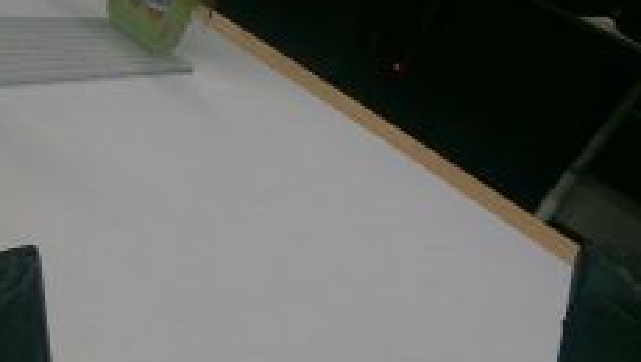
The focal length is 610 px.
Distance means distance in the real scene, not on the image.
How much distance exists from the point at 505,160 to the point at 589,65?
0.331 meters

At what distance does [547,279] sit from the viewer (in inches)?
16.30

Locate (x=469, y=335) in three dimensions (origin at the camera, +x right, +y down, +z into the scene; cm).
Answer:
(7.8, 8.2, 32.4)

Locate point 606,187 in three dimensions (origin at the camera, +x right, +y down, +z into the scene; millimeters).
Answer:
(752, 24, 1705)

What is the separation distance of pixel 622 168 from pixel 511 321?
4.932 ft

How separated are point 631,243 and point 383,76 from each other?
917 millimetres

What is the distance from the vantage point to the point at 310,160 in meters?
0.426

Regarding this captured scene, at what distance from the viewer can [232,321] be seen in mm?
259

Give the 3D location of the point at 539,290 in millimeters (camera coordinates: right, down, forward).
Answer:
(137, 71, 397)

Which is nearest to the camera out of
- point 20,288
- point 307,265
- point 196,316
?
point 20,288

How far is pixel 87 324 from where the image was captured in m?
0.223

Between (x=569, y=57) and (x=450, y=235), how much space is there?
146.8 centimetres

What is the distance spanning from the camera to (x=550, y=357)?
1.103 ft

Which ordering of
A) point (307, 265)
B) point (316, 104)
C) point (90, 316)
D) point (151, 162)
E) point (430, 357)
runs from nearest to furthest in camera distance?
point (90, 316) → point (430, 357) → point (307, 265) → point (151, 162) → point (316, 104)

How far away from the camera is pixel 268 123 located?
44.9 centimetres

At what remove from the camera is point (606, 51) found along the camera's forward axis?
111.4cm

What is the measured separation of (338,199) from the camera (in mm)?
395

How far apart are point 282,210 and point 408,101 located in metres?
1.794

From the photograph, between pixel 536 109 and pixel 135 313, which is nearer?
pixel 135 313

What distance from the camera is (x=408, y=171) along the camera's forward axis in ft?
1.566

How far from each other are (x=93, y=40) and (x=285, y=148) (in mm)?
168

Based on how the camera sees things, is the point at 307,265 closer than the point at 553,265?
Yes

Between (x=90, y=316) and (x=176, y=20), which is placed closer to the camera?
(x=90, y=316)
